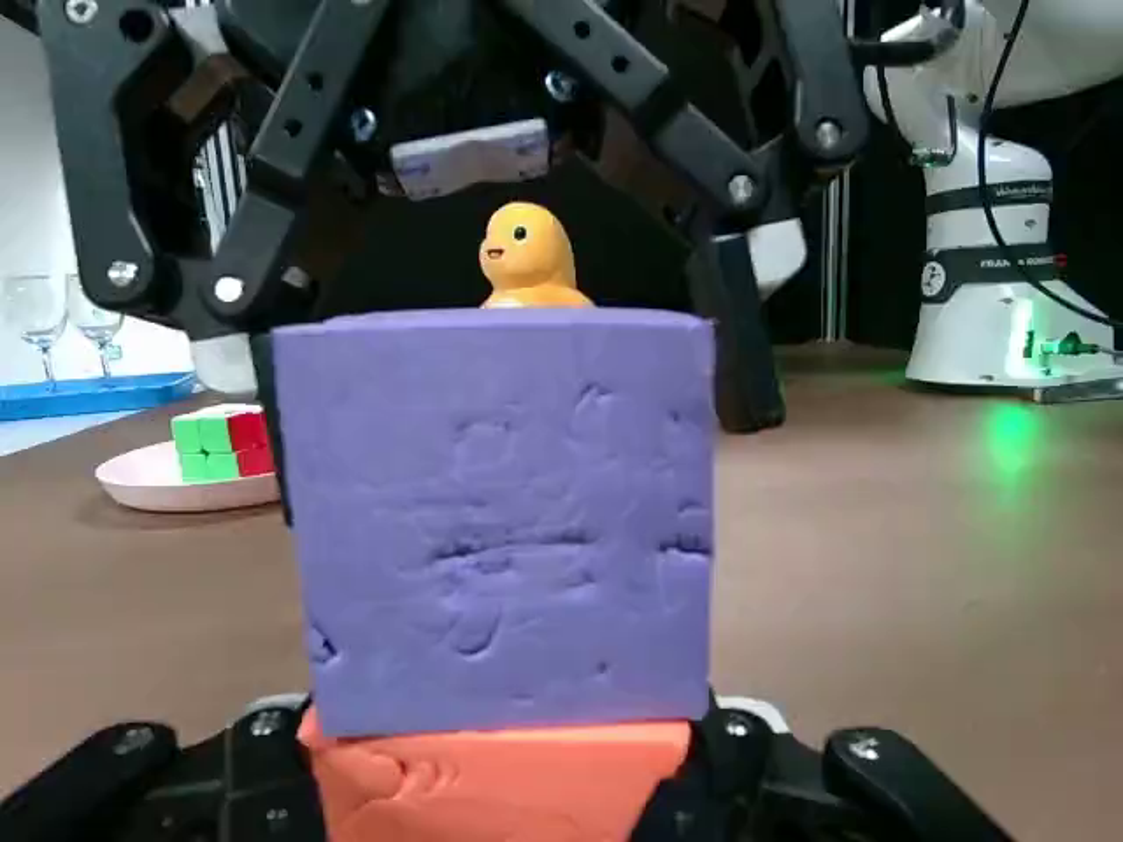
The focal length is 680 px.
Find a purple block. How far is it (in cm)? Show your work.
Pixel: (500, 469)
Edge pixels: (491, 312), (511, 727)
Span in pixels = √((511 − 491)² + (727 − 312)²) = 415 px
Actual span ≈ 6.2 cm
Distance from the camera = focal length × actual span ÷ span in pixels = 680 × 6.2 ÷ 415 = 10.2 cm
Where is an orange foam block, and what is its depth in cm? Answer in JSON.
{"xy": [548, 784], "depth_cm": 10.1}
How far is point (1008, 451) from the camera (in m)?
0.477
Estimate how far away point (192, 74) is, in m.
0.146
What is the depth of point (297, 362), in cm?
9.2
